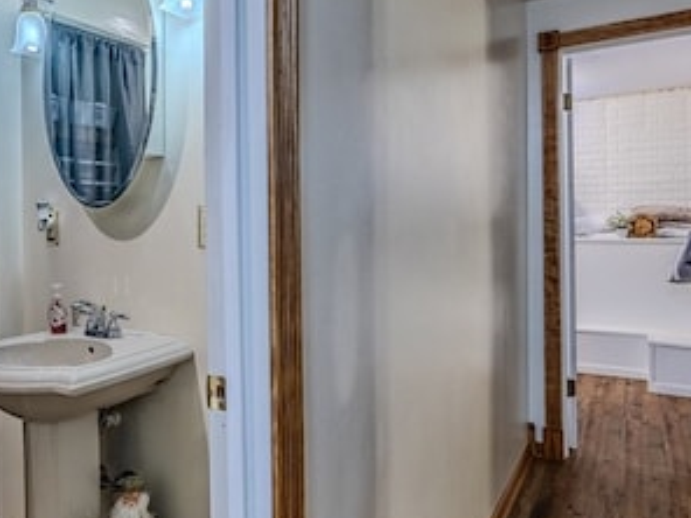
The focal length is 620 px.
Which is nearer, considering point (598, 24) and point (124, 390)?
point (124, 390)

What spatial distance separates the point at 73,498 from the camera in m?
1.76

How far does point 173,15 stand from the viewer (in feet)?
6.01

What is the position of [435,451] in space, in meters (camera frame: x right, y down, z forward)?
(0.23, 0.52, 1.74)

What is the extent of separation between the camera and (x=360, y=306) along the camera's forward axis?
4.19 feet

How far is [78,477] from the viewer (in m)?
1.77

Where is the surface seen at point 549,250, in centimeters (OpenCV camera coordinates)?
(100, -5, 323)

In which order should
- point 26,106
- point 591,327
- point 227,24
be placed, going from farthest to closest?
point 591,327 → point 26,106 → point 227,24

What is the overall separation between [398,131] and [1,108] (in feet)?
5.29

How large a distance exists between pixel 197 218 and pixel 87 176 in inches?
18.9

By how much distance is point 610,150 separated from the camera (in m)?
5.61

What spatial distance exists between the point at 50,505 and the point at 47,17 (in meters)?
1.62

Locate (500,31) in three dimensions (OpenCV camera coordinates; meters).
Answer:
(0.62, -0.93, 2.56)

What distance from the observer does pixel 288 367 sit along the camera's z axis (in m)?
1.02

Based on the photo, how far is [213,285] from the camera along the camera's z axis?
102 centimetres

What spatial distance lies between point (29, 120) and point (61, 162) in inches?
12.6

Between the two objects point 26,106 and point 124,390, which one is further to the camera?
point 26,106

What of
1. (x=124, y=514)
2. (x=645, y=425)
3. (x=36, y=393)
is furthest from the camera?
(x=645, y=425)

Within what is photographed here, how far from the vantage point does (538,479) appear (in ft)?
10.00

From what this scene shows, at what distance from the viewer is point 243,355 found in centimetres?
100

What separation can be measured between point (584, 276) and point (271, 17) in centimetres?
467

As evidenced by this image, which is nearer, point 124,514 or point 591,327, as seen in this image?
point 124,514

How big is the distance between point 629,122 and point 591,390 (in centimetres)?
243
